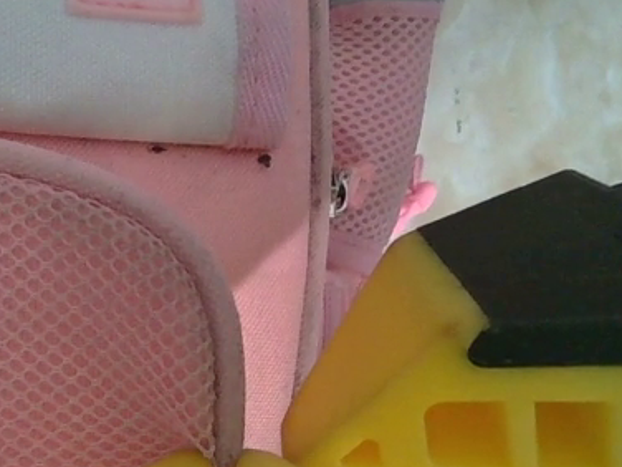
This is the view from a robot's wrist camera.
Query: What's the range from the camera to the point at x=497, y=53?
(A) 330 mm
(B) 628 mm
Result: (A) 330 mm
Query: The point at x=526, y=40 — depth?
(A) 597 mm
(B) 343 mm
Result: (B) 343 mm
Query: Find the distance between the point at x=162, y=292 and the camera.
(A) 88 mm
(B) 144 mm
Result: (A) 88 mm
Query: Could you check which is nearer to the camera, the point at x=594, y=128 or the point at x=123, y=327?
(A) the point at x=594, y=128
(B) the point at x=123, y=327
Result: (B) the point at x=123, y=327
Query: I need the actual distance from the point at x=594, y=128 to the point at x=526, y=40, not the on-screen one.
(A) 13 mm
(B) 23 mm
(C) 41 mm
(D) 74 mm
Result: (D) 74 mm
